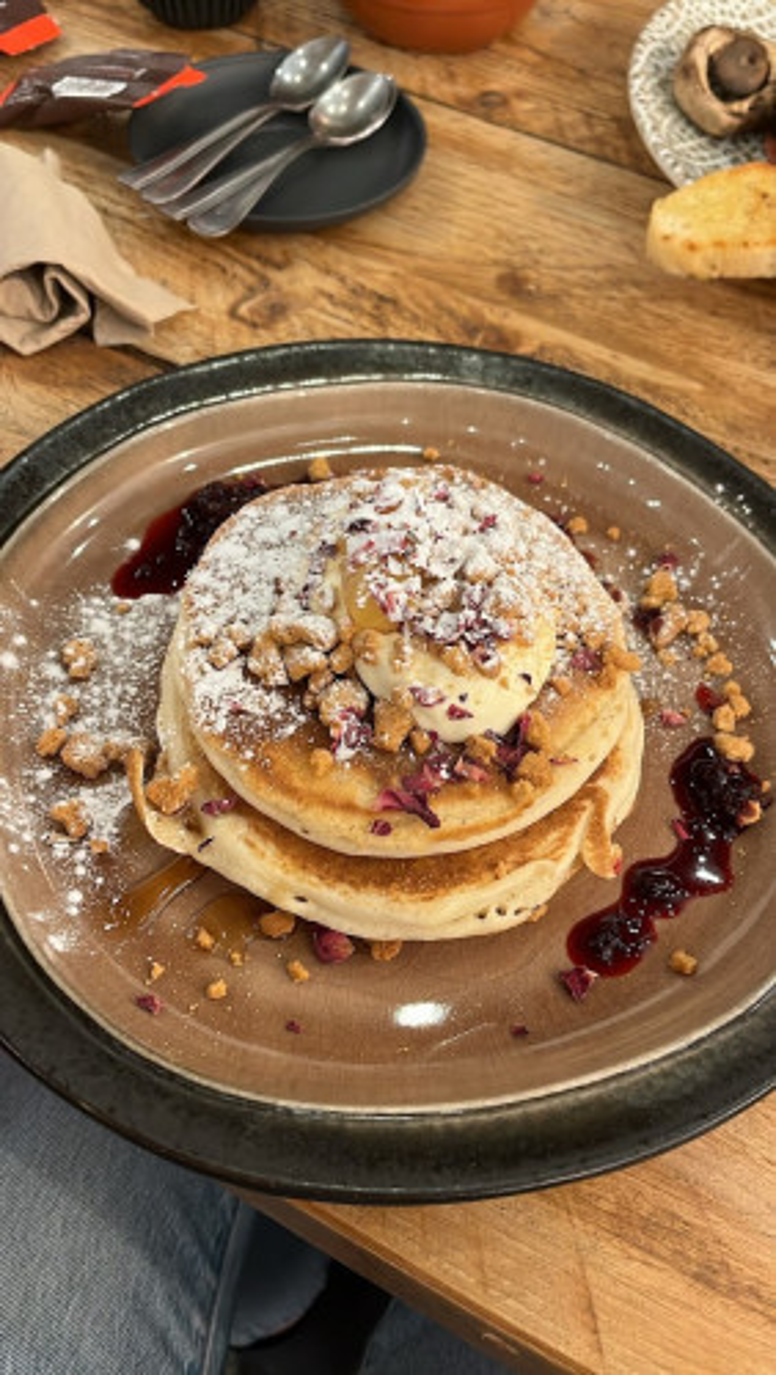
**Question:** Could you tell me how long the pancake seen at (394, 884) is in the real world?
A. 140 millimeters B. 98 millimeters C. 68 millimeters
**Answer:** A.

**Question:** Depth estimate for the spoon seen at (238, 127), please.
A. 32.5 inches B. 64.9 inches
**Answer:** A.

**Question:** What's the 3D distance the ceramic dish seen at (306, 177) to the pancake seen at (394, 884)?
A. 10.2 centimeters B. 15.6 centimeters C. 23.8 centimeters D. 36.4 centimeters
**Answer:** D.

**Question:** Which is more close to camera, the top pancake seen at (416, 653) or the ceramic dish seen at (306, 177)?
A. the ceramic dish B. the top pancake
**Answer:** B.

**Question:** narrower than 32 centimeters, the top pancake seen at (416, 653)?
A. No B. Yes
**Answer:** B.

